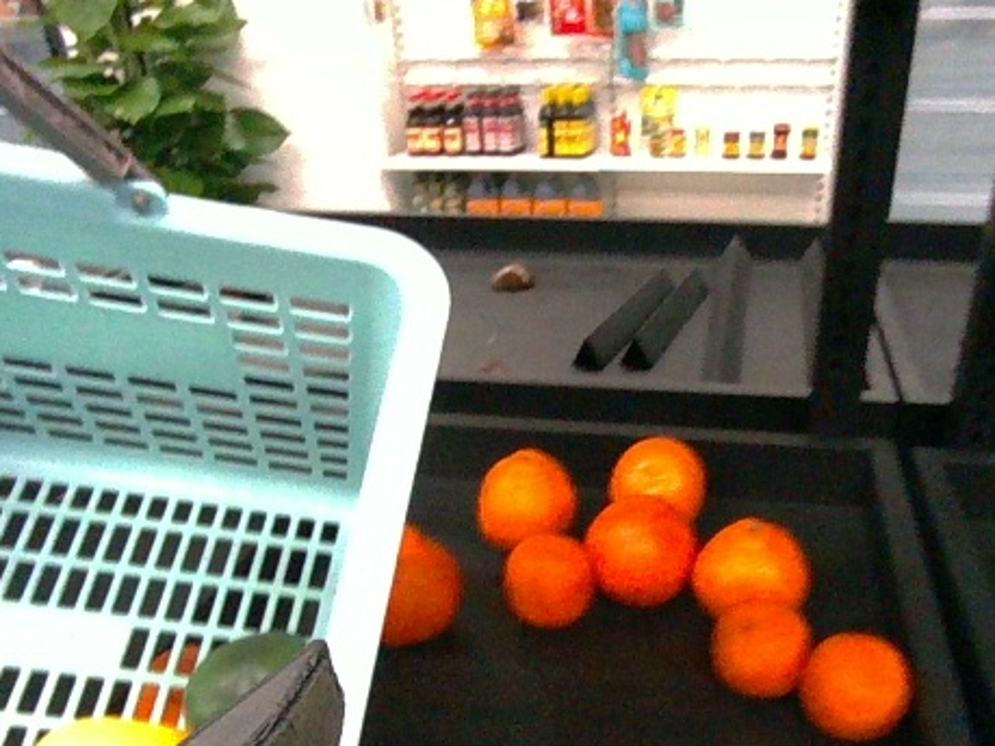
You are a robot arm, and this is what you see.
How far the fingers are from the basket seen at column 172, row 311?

I estimate 0.375 meters.

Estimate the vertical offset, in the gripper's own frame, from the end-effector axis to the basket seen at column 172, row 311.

It's 0.066 meters down.

